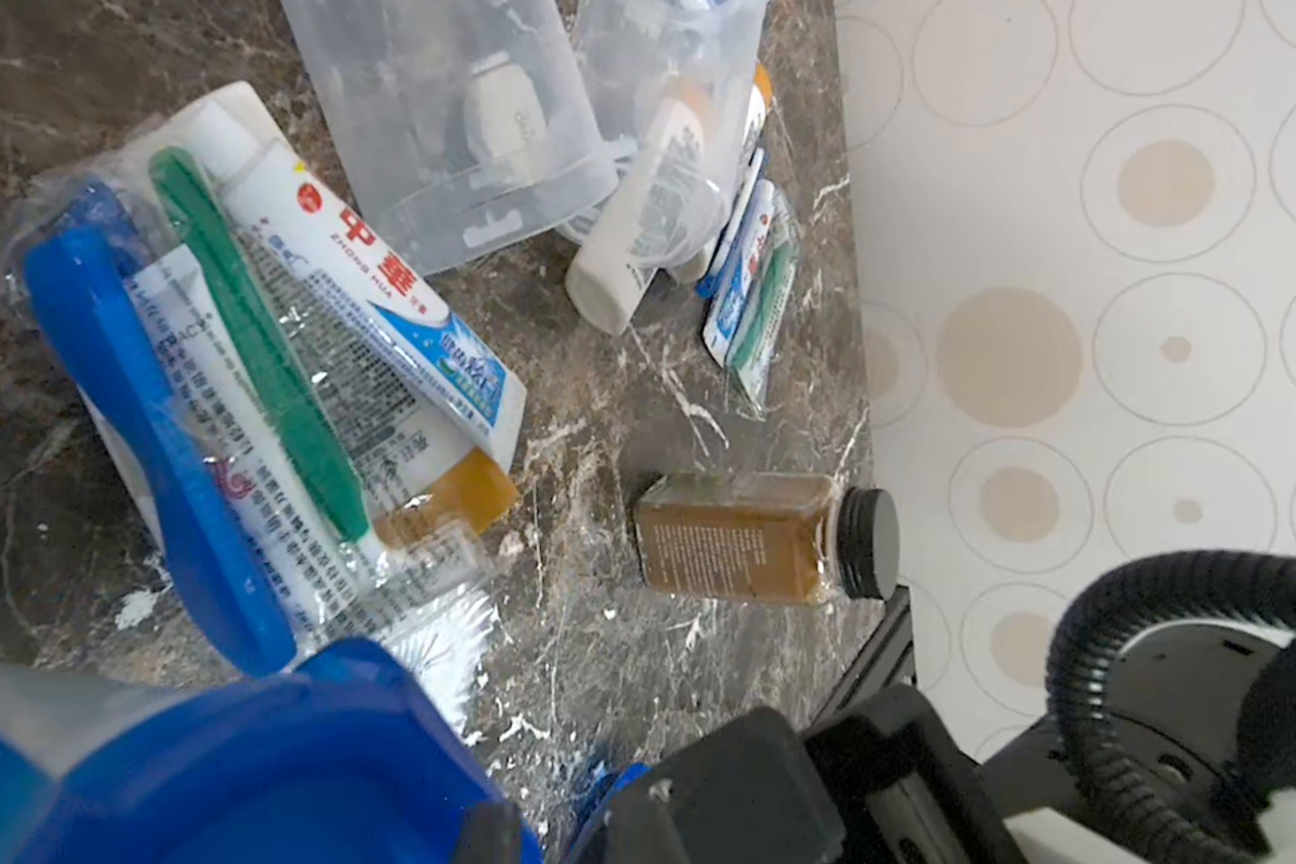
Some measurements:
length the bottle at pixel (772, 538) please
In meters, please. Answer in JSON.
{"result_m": 0.110}
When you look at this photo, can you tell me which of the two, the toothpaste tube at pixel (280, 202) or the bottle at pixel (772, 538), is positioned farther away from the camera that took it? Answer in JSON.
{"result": "bottle"}
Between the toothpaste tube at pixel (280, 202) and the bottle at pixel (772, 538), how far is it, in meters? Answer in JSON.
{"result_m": 0.256}
